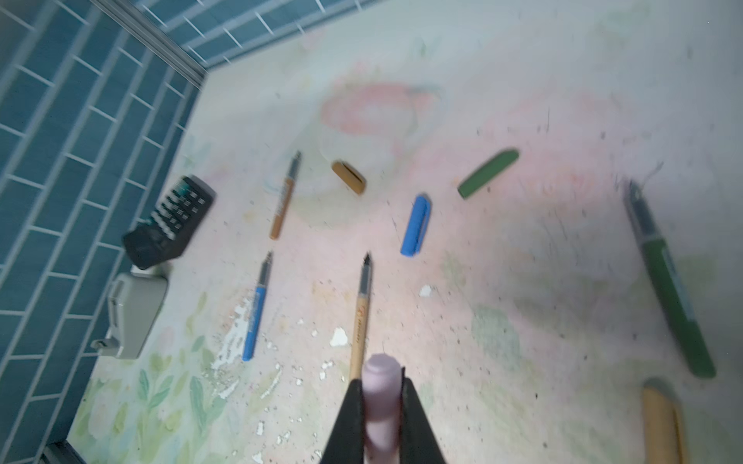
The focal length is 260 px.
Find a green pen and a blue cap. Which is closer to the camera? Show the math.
Green pen: at (656, 255), depth ~ 17.5 cm
Blue cap: at (422, 207), depth ~ 25.9 cm
Depths: 17.5 < 25.9
Closer to the camera: green pen
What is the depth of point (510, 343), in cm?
20.3
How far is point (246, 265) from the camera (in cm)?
35.8
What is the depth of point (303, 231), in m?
0.330
